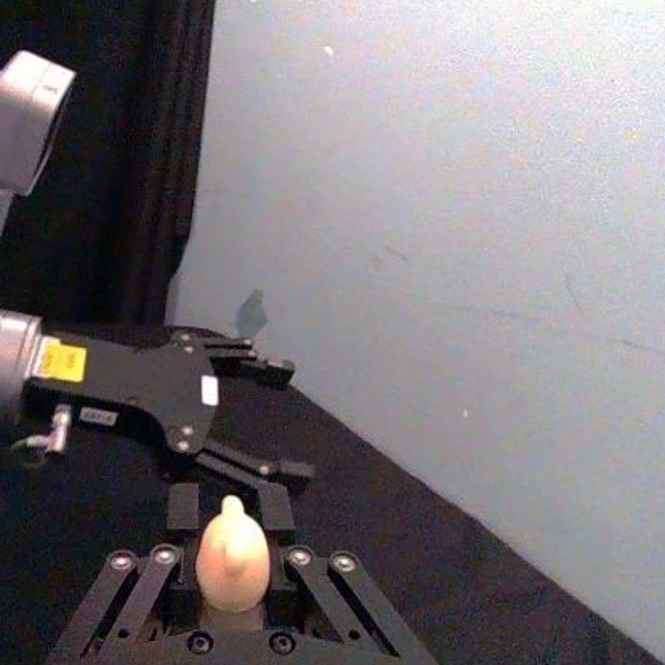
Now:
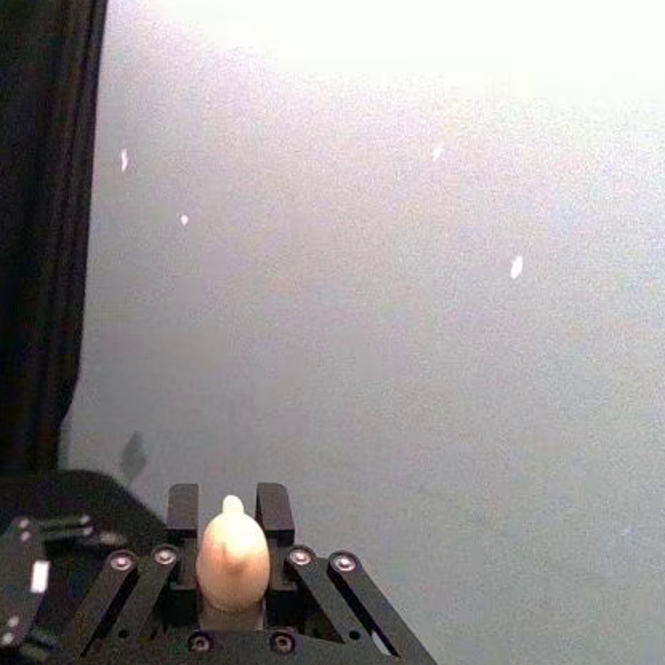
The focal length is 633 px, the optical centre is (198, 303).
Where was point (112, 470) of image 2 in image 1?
[226, 328]
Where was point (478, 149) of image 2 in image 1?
out of view
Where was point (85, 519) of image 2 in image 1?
[249, 341]
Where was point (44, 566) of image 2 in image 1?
[212, 381]
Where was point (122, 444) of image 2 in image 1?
[239, 302]
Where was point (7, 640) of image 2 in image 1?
[183, 447]
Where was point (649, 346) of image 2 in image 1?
out of view
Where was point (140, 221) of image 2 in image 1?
[272, 56]
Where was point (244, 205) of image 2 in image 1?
[411, 23]
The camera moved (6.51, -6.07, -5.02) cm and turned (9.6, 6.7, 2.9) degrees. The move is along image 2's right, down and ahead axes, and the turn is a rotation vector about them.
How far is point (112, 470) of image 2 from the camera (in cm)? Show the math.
Match in image 1: (226, 328)
Lens distortion: small
With the camera's turn undone = (226, 328) rotated by (-9.6, -6.7, -2.9) degrees = (156, 437)
Disparity in x = 156 - 112 = 44 px
Pixels from centre = 156 - 198 = -42 px
Depth = (focal length * move right - pixels from centre * move ahead) / disparity = (633 * 6.51 - (-42) * (-5.02)) / 44 = (4120.83 - 210.84) / 44 = 3909.99 / 44 = 88.9 cm
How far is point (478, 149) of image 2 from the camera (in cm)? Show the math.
Match in image 1: out of view, so can't triangulate
Estimated depth: about 46.4 cm
